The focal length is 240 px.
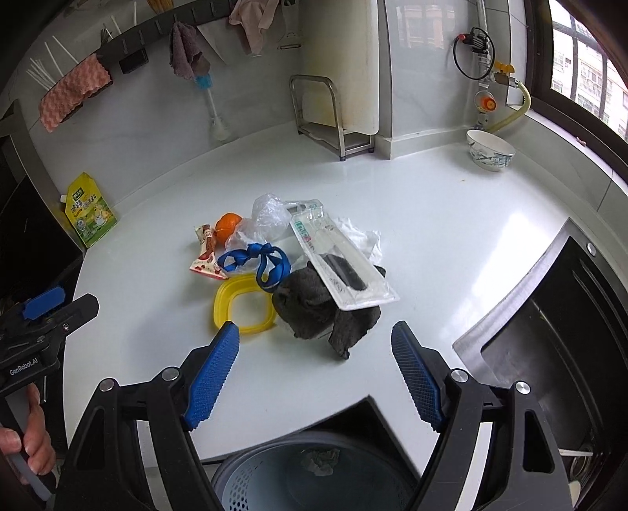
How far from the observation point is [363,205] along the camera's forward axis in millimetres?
346

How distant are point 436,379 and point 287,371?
0.17 meters

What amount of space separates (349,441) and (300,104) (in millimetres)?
656

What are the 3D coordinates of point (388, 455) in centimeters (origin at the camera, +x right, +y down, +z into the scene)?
(8.1, 20.6, 19.8)

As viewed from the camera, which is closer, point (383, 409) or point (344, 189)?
point (383, 409)

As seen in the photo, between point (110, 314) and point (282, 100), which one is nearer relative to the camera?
point (110, 314)

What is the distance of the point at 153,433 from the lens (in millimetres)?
43

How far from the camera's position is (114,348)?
244 millimetres

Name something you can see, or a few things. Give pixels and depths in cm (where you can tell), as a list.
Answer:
- bowl (490, 149): 33.0 cm
- wall rail (130, 35)
- grey perforated bin (314, 472)
- black sink (557, 337)
- dark grey cloth (322, 310)
- clear blister pack (337, 259)

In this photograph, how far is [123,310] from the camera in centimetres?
28.5

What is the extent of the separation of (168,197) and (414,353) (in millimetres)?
575

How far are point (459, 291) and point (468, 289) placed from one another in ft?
0.05

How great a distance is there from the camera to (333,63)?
307 millimetres

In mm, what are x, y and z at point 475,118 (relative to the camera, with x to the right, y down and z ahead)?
(421, -393, 441)

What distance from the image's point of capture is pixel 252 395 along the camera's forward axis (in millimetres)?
203

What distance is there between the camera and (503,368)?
175 mm

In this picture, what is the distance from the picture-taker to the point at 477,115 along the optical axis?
386 mm

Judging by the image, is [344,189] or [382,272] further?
[344,189]
